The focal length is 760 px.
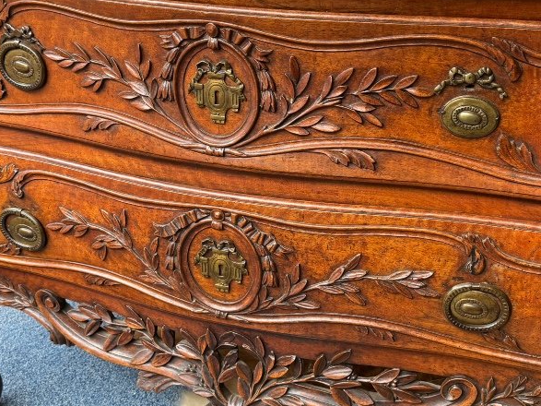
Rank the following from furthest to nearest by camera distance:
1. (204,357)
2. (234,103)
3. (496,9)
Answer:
(204,357) → (234,103) → (496,9)

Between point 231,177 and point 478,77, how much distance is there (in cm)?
40

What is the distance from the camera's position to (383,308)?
1.18 meters

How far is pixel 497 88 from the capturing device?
3.21 ft

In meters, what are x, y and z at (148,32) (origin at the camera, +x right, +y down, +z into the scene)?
(-0.18, -0.25, 1.11)

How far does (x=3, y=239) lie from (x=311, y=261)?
1.98ft

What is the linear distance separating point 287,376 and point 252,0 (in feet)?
2.10

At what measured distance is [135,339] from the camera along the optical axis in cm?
142

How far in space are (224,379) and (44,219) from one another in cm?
42

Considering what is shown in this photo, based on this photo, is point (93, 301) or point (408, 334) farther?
point (93, 301)

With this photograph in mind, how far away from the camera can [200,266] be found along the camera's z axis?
1256mm

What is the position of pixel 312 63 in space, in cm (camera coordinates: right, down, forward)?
(6, -19, 104)

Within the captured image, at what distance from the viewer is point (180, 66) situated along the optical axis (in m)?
1.12

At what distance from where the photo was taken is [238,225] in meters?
1.19

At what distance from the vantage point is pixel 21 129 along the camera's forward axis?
4.28 ft

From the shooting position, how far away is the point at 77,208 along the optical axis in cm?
131

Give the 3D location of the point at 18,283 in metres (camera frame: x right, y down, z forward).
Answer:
(-0.48, 0.15, 1.48)

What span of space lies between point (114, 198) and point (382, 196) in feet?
1.47

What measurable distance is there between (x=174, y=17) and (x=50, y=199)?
43cm

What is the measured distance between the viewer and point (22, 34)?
47.6 inches

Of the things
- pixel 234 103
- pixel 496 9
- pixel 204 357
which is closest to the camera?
pixel 496 9

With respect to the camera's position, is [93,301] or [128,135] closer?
[128,135]
